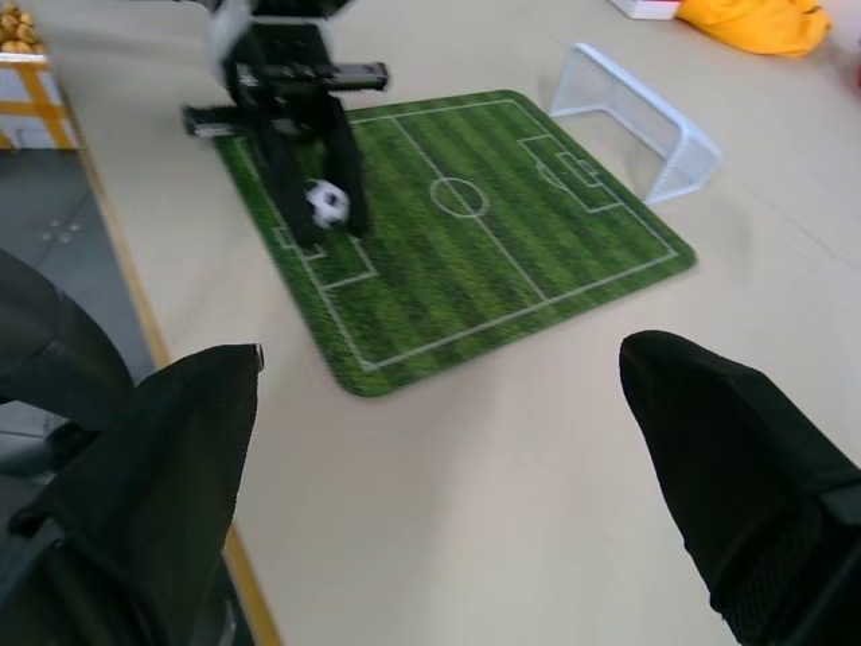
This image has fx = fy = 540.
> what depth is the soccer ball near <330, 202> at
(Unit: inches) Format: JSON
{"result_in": 10.9}
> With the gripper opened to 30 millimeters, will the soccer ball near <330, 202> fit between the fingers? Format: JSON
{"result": true}
